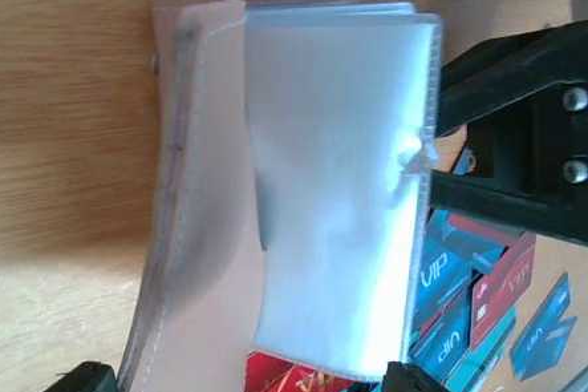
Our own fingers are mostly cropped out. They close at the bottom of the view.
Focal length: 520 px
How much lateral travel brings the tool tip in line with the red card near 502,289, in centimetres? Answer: It's 16.1 centimetres right.
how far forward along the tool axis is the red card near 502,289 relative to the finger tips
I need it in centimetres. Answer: About 20.6 centimetres.
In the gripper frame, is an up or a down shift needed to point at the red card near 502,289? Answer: The gripper should go down.
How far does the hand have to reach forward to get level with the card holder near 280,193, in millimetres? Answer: 52 millimetres from the fingertips.
